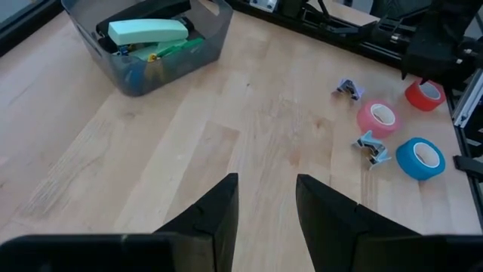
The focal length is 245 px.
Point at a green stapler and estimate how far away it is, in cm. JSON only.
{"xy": [147, 31], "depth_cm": 34.1}
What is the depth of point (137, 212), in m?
0.268
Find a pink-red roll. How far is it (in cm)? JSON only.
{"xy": [377, 116], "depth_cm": 39.7}
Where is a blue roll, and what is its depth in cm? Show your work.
Position in the image: (420, 158)
Edges: (408, 141), (432, 177)
Span in the image = √((432 - 408)² + (177 - 141)²) = 43 px
Real span ≈ 6.1 cm
Depth = focal length × real span / span in the image = 245 × 6.1 / 43 = 34.8 cm
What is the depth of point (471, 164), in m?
0.395
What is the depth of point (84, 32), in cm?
29.6
